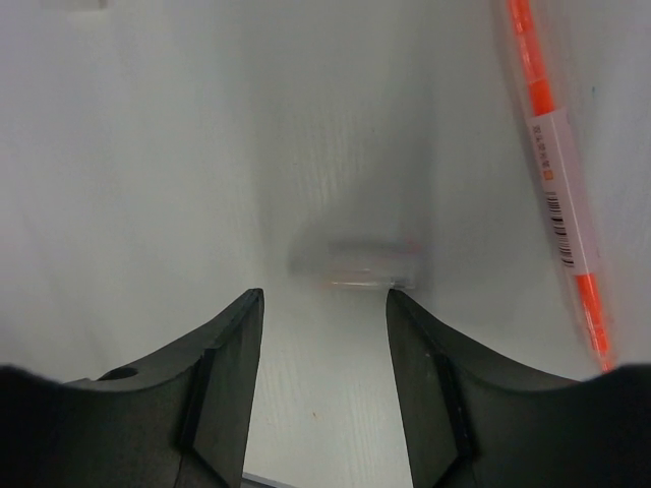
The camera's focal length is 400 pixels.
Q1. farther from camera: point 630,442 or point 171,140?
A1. point 171,140

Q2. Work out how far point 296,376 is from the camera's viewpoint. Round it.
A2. about 18 centimeters

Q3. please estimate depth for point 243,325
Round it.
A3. about 11 centimeters

